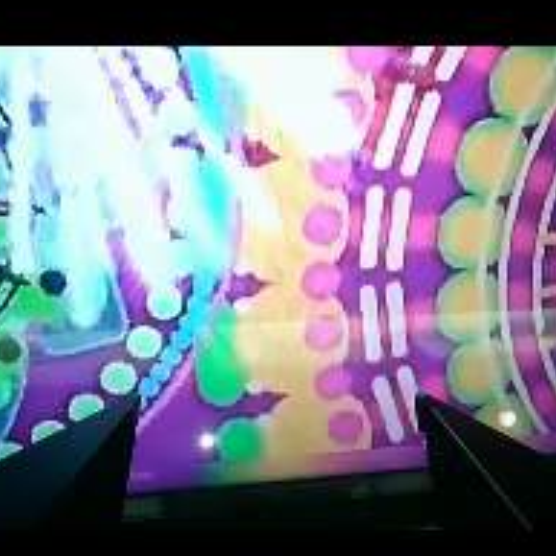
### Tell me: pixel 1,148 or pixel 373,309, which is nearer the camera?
Pixel 1,148

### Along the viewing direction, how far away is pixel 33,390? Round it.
29 cm

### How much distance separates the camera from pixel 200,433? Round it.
31 cm

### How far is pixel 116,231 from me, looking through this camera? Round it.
28 cm

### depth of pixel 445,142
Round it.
29 cm

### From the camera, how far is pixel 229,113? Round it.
27 cm

